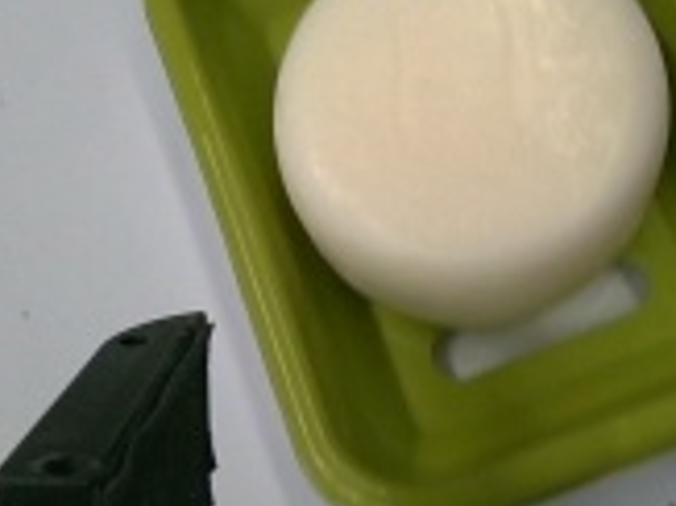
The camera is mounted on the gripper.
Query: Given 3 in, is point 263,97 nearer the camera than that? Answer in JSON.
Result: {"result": false}
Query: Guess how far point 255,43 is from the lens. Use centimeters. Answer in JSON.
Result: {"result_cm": 19}
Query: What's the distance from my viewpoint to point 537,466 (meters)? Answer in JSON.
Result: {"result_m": 0.14}
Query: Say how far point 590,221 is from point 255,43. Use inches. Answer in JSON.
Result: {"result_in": 3}
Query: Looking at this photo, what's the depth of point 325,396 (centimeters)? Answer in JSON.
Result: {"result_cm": 15}
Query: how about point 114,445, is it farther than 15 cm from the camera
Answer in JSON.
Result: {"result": false}
